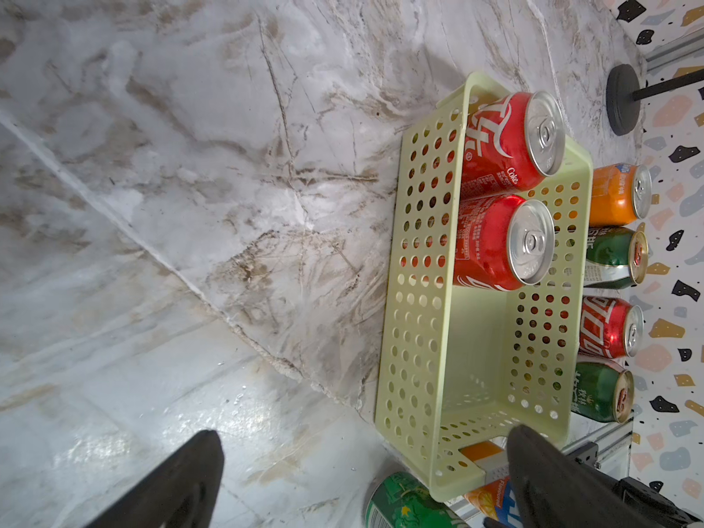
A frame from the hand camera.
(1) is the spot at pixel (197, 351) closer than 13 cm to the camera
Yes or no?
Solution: No.
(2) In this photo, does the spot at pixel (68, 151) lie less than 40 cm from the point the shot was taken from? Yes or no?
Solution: Yes.
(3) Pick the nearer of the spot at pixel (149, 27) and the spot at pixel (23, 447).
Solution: The spot at pixel (23, 447).
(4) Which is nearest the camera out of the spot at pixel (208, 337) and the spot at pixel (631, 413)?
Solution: The spot at pixel (208, 337).
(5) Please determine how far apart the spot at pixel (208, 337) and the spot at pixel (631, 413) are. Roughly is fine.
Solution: 91 cm.
